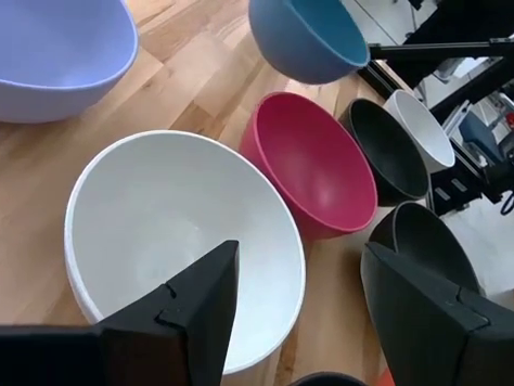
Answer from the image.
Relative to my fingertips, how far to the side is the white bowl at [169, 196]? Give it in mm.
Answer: 88 millimetres left, approximately.
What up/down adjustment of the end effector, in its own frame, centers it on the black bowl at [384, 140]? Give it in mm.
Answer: The gripper should go 40 millimetres down.
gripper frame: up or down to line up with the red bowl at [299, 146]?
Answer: It's down in the gripper's frame.
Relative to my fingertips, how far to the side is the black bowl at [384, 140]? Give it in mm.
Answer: 149 millimetres right, approximately.
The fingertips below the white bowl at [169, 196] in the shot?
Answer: Yes.
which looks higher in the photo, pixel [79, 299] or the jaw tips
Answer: The jaw tips are higher in the photo.
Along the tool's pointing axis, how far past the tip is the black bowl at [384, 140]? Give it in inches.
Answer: The black bowl at [384, 140]: 16.3 inches.
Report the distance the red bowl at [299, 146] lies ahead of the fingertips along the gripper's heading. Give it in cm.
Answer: It's 30.0 centimetres.
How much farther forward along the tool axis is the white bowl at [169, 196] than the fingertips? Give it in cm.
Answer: 14.6 centimetres forward.
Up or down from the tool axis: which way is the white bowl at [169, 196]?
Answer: Move down.
